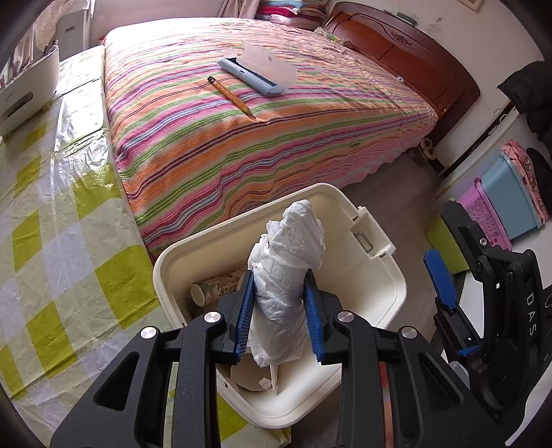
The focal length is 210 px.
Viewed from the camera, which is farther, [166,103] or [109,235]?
[166,103]

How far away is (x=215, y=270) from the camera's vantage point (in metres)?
0.227

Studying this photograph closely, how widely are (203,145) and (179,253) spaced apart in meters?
0.143

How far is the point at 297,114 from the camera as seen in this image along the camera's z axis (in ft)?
1.037

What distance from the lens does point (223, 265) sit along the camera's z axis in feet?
0.732

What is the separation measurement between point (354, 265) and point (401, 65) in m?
2.023

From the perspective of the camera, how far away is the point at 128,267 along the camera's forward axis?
0.137 metres

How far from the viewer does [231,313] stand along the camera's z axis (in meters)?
0.083

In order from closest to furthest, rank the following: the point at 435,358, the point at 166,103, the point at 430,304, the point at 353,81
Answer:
the point at 435,358
the point at 166,103
the point at 353,81
the point at 430,304

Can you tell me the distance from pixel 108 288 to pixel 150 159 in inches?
6.03

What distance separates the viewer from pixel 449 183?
104.2 centimetres

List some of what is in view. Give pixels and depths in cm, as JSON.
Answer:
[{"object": "printed paper cup", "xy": [216, 289], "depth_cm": 24.0}, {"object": "striped bed", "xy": [241, 155], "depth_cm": 27.1}, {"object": "crumpled white plastic bag", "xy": [288, 272], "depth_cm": 10.4}, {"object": "open blue case", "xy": [255, 70], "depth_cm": 31.2}, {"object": "cream bin", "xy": [375, 296], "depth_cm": 23.2}, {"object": "pencil", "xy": [231, 96], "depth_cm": 27.3}]

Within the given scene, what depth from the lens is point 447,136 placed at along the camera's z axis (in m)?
1.317

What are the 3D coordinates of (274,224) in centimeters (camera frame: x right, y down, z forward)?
(-0.2, -0.1, 11.2)

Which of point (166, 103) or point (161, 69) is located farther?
point (161, 69)

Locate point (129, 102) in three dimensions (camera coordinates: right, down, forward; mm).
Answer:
(-242, -202, 240)

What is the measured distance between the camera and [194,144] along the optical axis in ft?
0.743

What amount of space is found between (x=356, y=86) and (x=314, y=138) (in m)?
0.384
